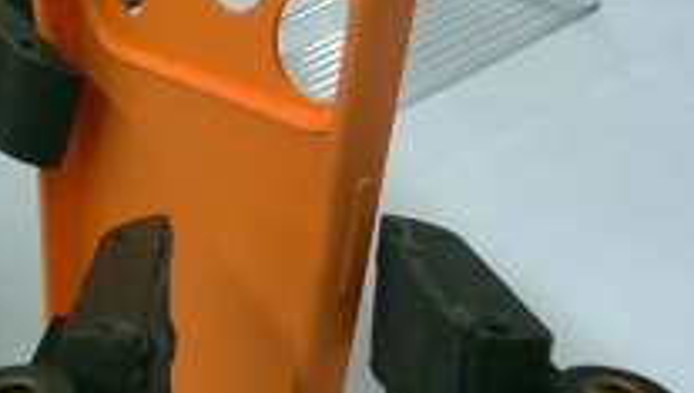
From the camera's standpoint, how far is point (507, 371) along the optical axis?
7.7cm

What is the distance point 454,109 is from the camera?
0.368 m

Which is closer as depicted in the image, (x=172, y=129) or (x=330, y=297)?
(x=330, y=297)

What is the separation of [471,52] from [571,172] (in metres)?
0.107

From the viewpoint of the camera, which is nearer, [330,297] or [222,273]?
[330,297]

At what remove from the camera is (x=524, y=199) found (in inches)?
12.35

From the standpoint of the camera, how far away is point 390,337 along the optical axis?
3.83 inches

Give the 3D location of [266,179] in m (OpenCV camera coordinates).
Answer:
(-0.016, -0.003, 0.138)

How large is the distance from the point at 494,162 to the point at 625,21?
0.120 metres

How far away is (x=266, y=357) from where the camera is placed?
13.7 centimetres

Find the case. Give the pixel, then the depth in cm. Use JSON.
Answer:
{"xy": [226, 246], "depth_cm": 14.7}

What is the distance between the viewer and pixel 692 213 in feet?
0.967

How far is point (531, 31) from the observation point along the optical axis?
0.405 meters

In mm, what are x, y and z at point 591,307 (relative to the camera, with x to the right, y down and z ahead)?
(83, 39, 269)

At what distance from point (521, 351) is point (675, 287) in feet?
0.706

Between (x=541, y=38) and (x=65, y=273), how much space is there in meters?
0.297

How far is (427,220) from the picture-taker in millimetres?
314

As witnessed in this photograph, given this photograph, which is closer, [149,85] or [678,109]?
[149,85]
